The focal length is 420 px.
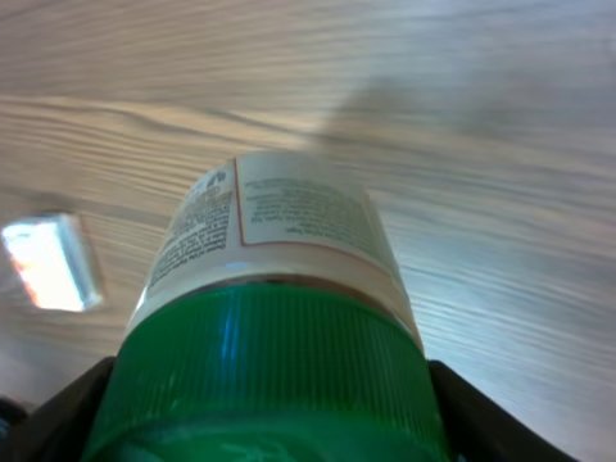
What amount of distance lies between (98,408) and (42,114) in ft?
0.932

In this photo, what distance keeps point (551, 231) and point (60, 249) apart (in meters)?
0.311

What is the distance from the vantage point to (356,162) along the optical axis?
0.698ft

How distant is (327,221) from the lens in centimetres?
9.3

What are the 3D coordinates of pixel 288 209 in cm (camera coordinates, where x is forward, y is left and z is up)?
(9.3, 0.5, 0.5)

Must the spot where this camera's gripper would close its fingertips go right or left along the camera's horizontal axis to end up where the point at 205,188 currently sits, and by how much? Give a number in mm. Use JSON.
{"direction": "left", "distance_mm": 22}

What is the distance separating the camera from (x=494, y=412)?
0.070 metres

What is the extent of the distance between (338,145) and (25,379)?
0.458 metres

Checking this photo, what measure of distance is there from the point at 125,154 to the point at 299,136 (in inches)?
4.98

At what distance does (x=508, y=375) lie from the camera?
0.225 m

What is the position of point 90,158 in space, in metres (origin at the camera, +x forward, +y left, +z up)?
(0.282, 0.152, 0.051)

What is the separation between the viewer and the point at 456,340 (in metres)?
0.229

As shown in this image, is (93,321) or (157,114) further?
(93,321)

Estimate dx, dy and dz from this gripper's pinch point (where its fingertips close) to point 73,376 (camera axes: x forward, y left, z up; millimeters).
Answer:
(307, 229, -112)

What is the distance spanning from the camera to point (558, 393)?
219mm

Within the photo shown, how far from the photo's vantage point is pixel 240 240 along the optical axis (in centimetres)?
8.4

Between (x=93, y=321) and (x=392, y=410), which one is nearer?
(x=392, y=410)

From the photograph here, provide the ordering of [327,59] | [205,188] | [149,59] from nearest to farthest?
[205,188] → [327,59] → [149,59]

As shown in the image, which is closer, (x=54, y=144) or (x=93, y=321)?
(x=54, y=144)

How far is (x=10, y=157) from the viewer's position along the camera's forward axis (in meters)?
0.314

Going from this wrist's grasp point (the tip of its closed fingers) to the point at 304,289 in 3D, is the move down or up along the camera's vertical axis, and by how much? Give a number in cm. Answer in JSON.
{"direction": "up", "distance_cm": 2.4}

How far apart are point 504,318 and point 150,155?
225 mm

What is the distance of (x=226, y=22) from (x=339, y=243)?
17.1 cm

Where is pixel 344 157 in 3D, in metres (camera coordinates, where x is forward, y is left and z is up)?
(0.214, -0.018, 0.038)

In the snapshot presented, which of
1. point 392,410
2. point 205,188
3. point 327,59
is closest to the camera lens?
point 392,410

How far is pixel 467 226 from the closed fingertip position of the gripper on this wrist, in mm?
142

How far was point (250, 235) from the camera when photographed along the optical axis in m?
0.084
